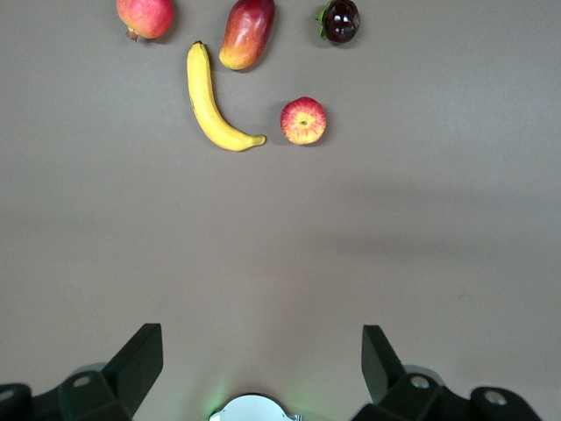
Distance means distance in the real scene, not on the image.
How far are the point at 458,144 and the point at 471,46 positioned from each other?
159mm

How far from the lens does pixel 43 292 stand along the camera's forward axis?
26.63 inches

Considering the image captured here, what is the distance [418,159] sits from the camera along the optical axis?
0.597m

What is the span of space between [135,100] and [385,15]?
1.455 ft

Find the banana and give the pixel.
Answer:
(208, 101)

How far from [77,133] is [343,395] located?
2.390 ft

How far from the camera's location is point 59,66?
22.82 inches

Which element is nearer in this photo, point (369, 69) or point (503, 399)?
point (503, 399)

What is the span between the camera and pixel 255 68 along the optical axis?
0.572 metres

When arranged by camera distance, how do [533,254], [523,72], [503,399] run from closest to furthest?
1. [503,399]
2. [523,72]
3. [533,254]

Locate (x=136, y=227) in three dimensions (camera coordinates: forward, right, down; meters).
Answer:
(0.641, -0.278, 0.025)

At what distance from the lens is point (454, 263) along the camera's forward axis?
2.086 feet

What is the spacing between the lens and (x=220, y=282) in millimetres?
661

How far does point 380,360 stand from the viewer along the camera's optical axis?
121 millimetres

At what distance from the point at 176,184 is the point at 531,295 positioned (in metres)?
0.703

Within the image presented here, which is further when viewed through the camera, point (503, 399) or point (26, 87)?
point (26, 87)

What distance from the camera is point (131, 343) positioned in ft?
0.423

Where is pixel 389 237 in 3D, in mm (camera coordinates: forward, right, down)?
(629, 197, 42)
